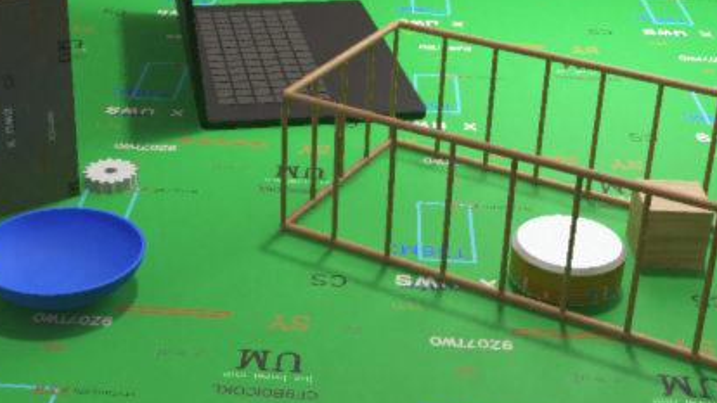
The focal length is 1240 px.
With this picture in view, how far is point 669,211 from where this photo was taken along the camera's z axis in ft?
3.183

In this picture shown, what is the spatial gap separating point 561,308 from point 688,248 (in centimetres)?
13.4

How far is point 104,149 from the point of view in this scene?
1.138 m

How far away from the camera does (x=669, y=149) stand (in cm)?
118.6

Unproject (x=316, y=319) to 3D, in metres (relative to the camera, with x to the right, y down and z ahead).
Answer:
(-0.031, 0.086, 0.910)

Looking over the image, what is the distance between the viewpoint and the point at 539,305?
3.036 feet

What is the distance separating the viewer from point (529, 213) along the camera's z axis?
1.064 m

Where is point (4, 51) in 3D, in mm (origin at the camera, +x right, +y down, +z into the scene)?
(-278, -118, 959)

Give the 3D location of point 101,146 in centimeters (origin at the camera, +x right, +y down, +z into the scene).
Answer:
(-23.9, -5.1, 114.4)

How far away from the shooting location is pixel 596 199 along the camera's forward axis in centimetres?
108.5

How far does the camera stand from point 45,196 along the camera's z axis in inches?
40.84

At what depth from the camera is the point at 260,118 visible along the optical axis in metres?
1.186

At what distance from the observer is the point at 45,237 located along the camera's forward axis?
966mm
